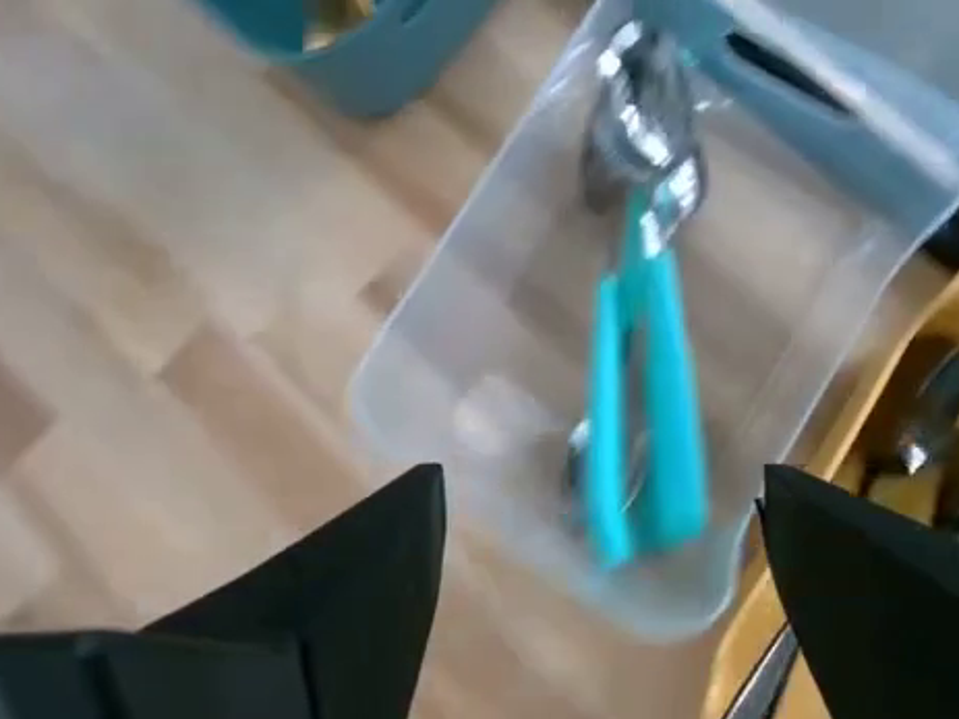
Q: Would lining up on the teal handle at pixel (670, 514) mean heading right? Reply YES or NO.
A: YES.
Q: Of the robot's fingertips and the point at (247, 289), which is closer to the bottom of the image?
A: The robot's fingertips are closer to the bottom edge than the point at (247, 289).
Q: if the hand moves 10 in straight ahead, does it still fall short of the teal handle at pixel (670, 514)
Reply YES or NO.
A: NO.
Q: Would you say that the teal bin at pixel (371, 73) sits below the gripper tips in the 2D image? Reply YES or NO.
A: NO.
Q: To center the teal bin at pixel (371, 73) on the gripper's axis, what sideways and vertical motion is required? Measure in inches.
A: The in-plane displacement from the gripper axis to the teal bin at pixel (371, 73) amounts to 3.1 in left and 2.9 in up.
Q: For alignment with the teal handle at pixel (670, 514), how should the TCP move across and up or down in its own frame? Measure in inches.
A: Aligning the claw with the teal handle at pixel (670, 514) in the gripper's frame takes 1.4 in right and 3.3 in down.
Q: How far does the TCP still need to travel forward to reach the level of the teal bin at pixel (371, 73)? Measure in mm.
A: 189 mm more.
